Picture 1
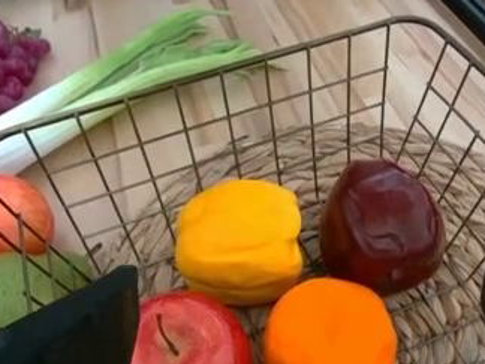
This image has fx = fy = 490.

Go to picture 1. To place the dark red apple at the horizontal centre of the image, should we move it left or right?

Left

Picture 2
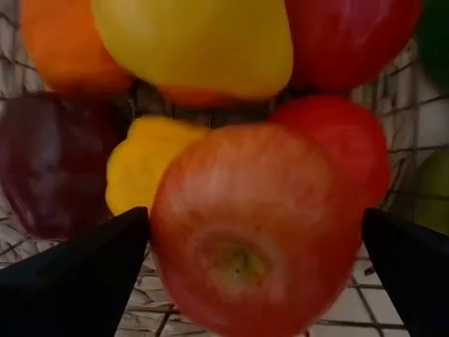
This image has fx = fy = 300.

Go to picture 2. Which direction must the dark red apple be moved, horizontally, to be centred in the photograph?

Right

